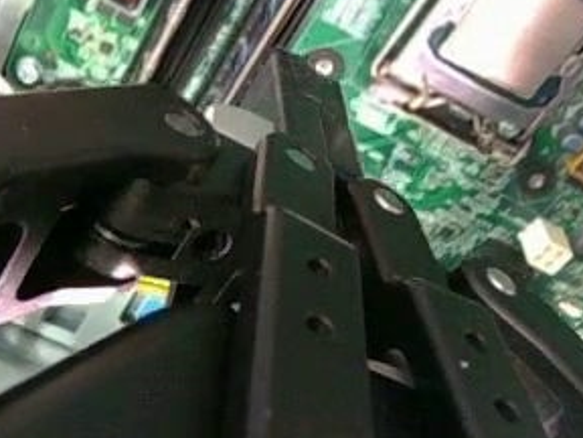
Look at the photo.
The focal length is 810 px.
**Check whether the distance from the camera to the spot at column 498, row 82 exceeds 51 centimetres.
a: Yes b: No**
b

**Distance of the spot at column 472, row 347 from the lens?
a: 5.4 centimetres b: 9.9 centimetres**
b

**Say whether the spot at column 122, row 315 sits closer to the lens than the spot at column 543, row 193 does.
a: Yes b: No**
b

